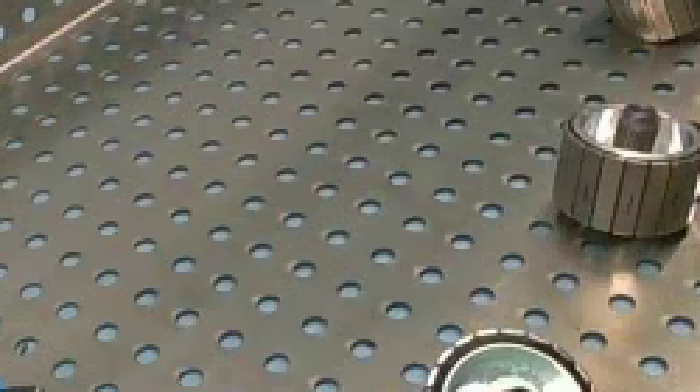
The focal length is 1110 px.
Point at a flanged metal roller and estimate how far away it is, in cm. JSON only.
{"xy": [628, 155], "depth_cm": 28.5}
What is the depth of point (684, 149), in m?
0.294
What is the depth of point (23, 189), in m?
0.358
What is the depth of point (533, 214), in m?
0.317
